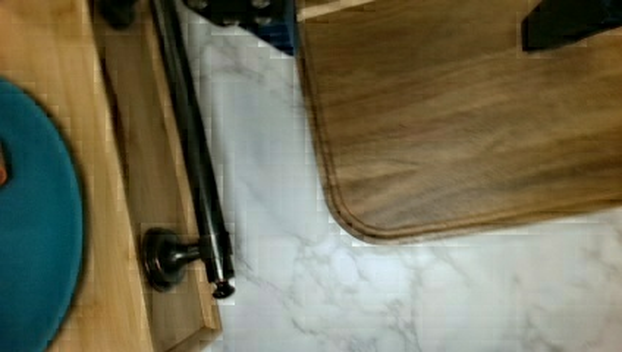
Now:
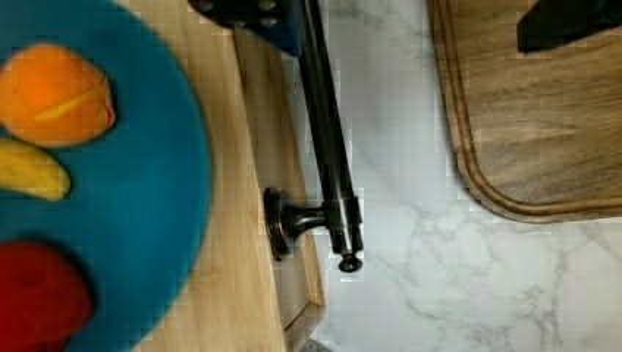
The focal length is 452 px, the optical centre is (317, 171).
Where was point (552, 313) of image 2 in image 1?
[411, 323]
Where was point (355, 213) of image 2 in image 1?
[226, 246]
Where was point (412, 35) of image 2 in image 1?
[288, 88]
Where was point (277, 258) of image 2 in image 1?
[158, 290]
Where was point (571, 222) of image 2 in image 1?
[420, 243]
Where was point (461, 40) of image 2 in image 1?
[324, 93]
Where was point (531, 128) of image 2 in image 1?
[382, 165]
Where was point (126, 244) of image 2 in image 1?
[19, 285]
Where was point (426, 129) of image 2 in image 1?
[301, 169]
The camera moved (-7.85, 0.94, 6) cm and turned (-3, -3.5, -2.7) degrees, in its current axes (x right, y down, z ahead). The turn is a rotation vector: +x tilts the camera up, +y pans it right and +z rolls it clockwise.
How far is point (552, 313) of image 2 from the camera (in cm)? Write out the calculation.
Match in image 1: (411, 323)
Lens distortion: small
With the camera's turn undone = (411, 323) rotated by (3, 3.5, 2.7) degrees = (432, 304)
Disparity in x = 432 − 552 = -120 px
Pixels from centre = 432 − 317 = 115 px
Depth = (focal length × move right − pixels from centre × move ahead) / disparity = (452 × (-7.85) − 115 × 6) / (-120) = (-3548.2 − 690) / (-120) = -4238.2 / (-120) = 35.3 cm
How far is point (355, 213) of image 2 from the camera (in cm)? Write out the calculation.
Match in image 1: (226, 246)
Lens distortion: small
With the camera's turn undone = (226, 246) rotated by (3, 3.5, 2.7) degrees = (252, 218)
Disparity in x = 252 − 355 = -103 px
Pixels from centre = 252 − 317 = -65 px
Depth = (focal length × move right − pixels from centre × move ahead) / disparity = (452 × (-7.85) − (-65) × 6) / (-103) = (-3548.2 − (-390)) / (-103) = -3158.2 / (-103) = 30.7 cm
